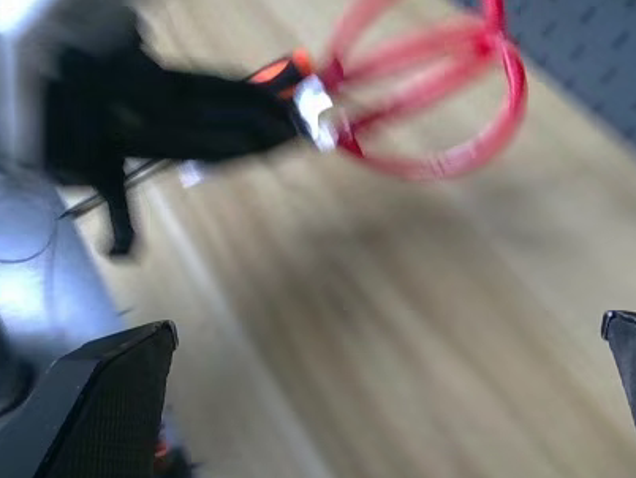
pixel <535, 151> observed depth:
35.2 cm.
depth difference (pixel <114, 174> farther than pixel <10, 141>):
3.2 cm.
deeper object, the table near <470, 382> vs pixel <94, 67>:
The table near <470, 382>.
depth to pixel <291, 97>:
27.6 cm.
